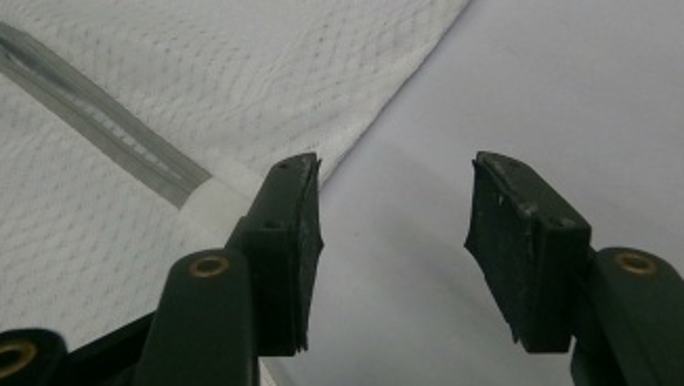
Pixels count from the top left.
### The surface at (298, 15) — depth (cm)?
18.6 cm

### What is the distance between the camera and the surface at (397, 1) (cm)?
17.7 cm

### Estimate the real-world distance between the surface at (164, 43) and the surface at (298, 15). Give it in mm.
58 mm

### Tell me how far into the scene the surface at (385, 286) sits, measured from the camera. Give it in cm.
13.7 cm

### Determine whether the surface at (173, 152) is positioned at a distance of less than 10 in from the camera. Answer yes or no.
yes

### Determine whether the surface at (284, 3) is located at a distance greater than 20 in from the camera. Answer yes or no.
no

